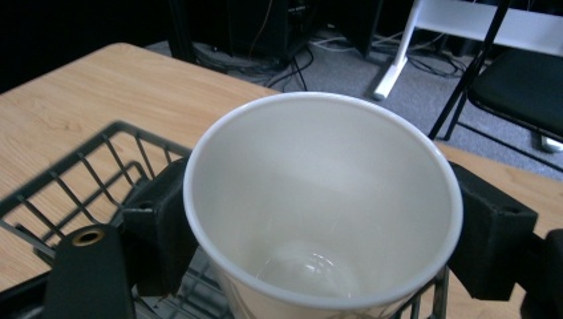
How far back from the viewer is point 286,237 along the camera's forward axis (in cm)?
13.9

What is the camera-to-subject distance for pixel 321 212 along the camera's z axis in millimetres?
127

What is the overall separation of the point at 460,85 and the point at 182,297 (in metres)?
0.909

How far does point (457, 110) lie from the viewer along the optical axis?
3.474 feet

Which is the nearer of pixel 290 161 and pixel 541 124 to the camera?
pixel 290 161

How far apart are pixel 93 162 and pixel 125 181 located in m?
0.052

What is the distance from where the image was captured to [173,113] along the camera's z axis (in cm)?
38.3

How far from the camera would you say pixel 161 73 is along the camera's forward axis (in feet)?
1.481

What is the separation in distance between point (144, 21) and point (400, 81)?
1308 mm

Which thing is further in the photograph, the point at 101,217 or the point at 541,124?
the point at 541,124

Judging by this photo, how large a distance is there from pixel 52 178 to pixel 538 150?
1.627 metres

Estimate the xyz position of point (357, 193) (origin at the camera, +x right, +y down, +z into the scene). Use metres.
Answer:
(0.029, 0.013, 0.109)

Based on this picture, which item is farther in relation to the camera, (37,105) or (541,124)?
(541,124)

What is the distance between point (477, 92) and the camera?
0.760 m

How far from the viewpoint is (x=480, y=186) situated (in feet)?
0.247

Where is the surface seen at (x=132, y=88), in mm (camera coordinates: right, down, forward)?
(-219, -104, 422)

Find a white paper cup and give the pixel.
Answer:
(319, 200)

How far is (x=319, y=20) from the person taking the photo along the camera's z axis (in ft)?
6.070
